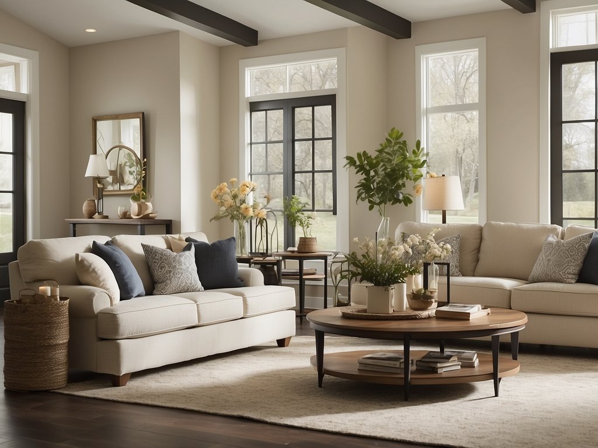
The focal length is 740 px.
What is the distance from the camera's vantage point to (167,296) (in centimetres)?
482

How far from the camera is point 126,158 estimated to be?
818 centimetres

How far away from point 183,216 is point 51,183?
1.75m

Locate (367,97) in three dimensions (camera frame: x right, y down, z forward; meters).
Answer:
(0.70, -1.29, 7.55)

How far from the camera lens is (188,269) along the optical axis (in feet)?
17.1

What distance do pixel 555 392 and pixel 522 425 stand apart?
2.59 ft

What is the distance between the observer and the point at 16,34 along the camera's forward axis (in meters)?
7.91

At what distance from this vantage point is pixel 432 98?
297 inches

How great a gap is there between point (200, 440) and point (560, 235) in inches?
153

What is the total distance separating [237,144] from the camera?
8.31m

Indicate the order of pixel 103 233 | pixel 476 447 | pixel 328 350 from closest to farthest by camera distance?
pixel 476 447, pixel 328 350, pixel 103 233

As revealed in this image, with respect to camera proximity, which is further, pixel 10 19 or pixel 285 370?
pixel 10 19

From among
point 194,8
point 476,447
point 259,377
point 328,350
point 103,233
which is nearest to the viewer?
point 476,447

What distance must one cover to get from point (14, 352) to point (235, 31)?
14.9 feet

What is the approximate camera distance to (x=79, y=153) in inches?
338

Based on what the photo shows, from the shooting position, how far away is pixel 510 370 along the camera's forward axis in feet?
13.5

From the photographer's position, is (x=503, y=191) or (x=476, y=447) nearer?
(x=476, y=447)

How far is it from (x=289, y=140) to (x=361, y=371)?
170 inches

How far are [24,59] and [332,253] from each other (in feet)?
13.4

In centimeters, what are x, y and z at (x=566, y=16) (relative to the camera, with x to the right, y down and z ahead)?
(249, -193, 688)

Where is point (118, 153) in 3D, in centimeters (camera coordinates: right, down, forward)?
(-202, -79, 825)

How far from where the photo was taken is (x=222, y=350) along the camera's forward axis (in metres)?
5.03

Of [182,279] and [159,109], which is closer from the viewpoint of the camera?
[182,279]
